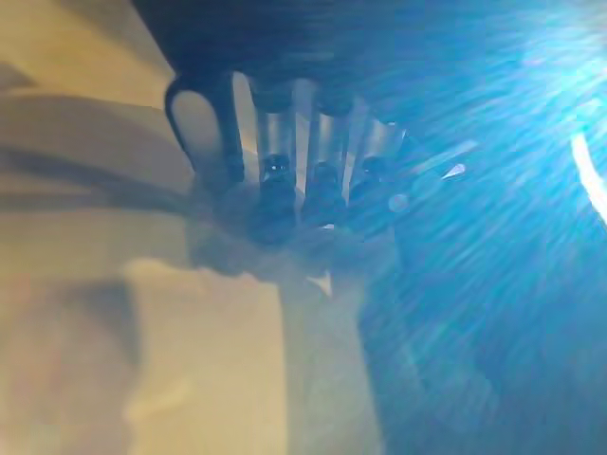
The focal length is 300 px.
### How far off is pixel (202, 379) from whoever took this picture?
65 mm

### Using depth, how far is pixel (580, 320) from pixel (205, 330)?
107 mm

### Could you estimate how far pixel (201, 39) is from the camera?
81 mm

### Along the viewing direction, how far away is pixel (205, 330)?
70 mm

